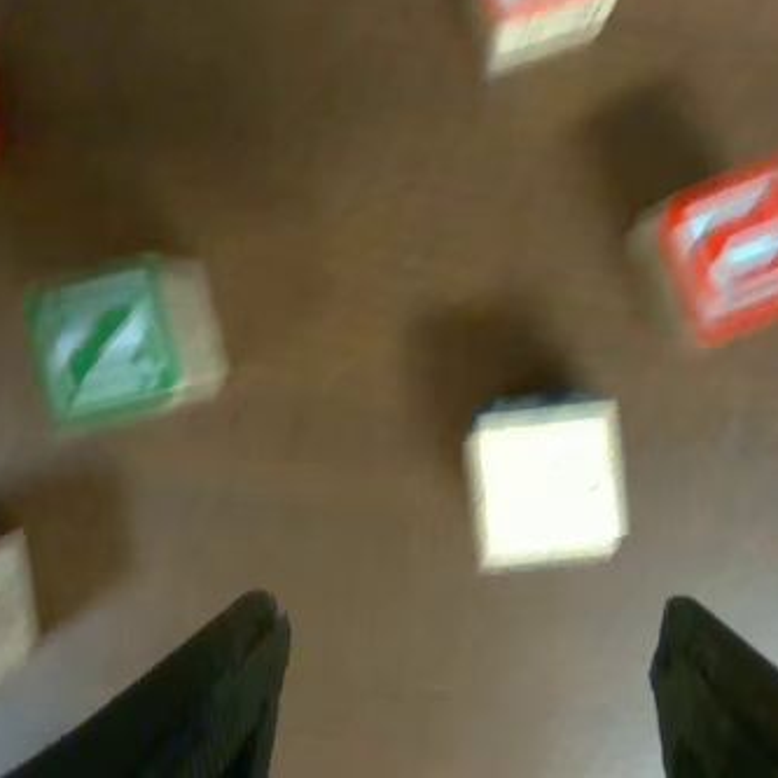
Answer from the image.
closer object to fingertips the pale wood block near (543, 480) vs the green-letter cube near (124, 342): the pale wood block
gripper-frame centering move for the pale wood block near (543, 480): right 0.017 m; down 0.023 m
